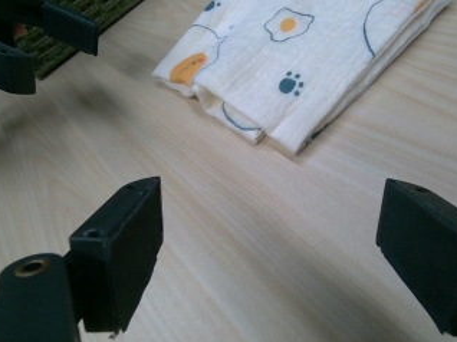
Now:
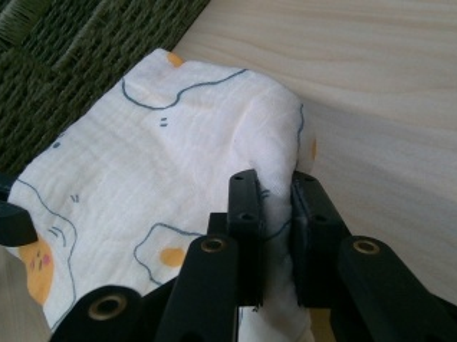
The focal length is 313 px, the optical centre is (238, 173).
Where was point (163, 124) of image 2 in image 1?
out of view
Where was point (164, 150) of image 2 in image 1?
out of view
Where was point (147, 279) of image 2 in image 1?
out of view
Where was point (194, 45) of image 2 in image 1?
out of view
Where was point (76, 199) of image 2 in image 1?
out of view
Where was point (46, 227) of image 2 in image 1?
out of view
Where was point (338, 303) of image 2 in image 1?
on the gripper
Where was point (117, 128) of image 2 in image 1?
out of view
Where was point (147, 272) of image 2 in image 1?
out of view
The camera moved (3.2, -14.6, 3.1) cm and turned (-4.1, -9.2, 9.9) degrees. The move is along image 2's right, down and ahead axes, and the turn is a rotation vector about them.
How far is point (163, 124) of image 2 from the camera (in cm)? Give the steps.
Same point in image 1: out of view, so can't triangulate
Estimated depth ~ 12.4 cm
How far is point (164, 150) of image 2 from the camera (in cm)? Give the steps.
Same point in image 1: out of view, so can't triangulate
Estimated depth ~ 11.8 cm
